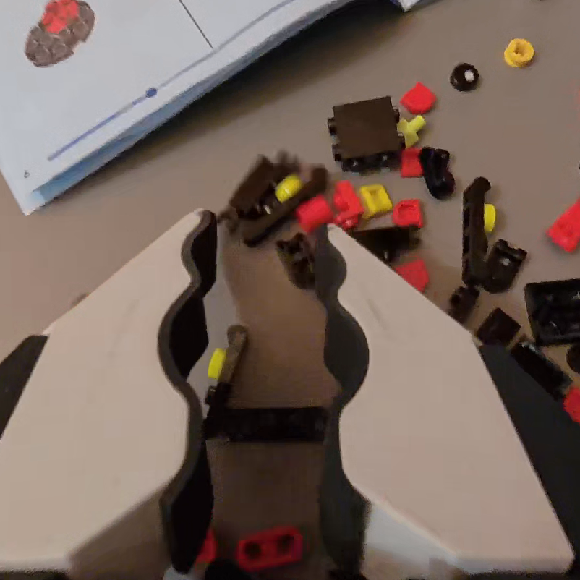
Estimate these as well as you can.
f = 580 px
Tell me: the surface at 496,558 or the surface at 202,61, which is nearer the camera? It looks like the surface at 496,558 is nearer.
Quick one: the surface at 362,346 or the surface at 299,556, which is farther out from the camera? I'd go with the surface at 299,556.
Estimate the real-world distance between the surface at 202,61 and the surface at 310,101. Around 1.4 inches.
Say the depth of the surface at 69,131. 5.9 inches from the camera.
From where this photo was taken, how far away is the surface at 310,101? 6.7 inches from the camera.
